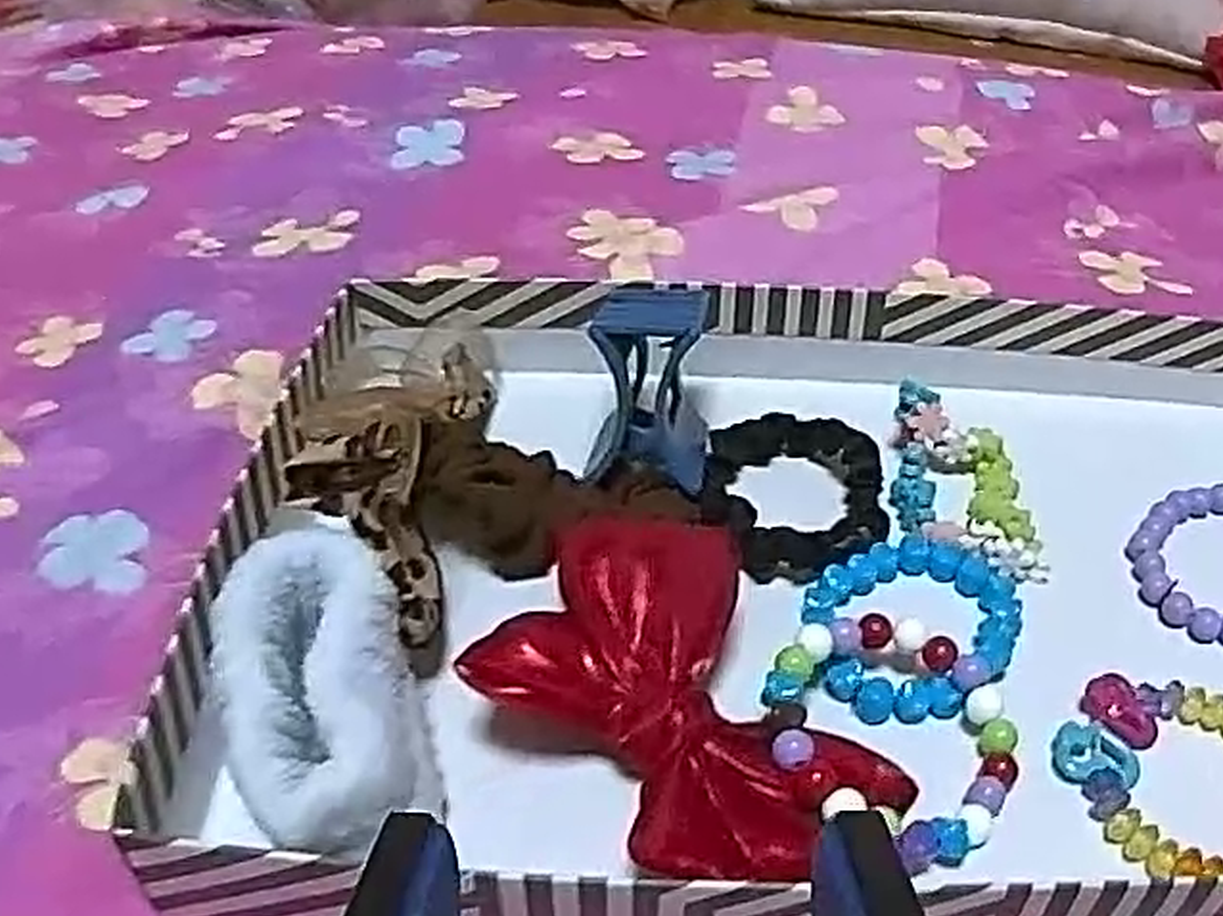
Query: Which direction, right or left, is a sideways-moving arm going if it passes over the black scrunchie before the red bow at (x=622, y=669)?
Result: left
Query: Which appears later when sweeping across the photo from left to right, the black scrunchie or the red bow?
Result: the black scrunchie
